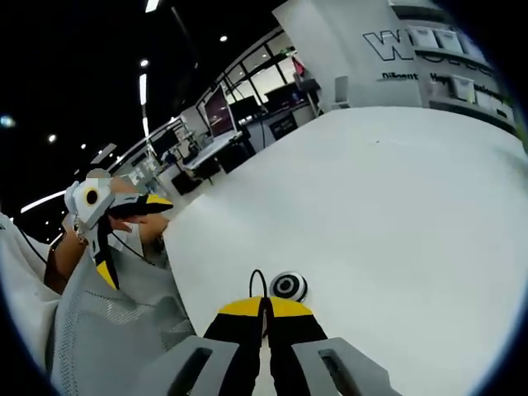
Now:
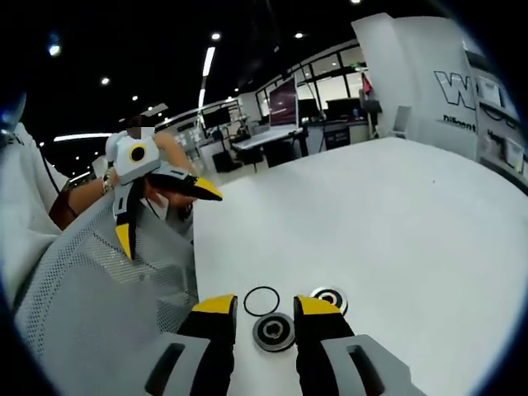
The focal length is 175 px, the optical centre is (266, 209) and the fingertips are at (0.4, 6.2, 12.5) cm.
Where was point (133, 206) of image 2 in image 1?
[104, 244]
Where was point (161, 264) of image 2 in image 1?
[155, 300]
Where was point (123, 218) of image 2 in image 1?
[100, 258]
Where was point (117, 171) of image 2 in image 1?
[82, 219]
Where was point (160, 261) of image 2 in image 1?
[153, 297]
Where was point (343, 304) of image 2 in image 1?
[301, 285]
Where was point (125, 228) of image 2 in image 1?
[104, 265]
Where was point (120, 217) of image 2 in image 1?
[97, 258]
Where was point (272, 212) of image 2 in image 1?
[233, 217]
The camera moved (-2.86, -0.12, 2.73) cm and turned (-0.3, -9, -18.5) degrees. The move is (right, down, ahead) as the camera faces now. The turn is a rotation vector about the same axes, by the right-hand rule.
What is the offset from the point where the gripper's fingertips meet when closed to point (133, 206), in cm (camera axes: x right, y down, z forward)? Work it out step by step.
In image 1: (104, 244)
Lens distortion: too large to triangulate
Depth ≈ 20.1 cm
Right of the camera ≈ -19.3 cm
Down from the camera ≈ -0.3 cm
Offset = (right, down, depth) − fingertips = (-19.3, -0.3, 20.1) − (0.4, 6.2, 12.5) = (-19.7, -6.5, 7.6) cm
Is that point where the fingertips would close? no
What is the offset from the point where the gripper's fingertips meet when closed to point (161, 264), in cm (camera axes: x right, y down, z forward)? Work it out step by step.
In image 1: (155, 300)
Lens distortion: too large to triangulate
Depth ≈ 22.6 cm
Right of the camera ≈ -16.2 cm
Down from the camera ≈ 8.6 cm
Offset = (right, down, depth) − fingertips = (-16.2, 8.6, 22.6) − (0.4, 6.2, 12.5) = (-16.6, 2.4, 10.1) cm
Is that point where the fingertips would close? no
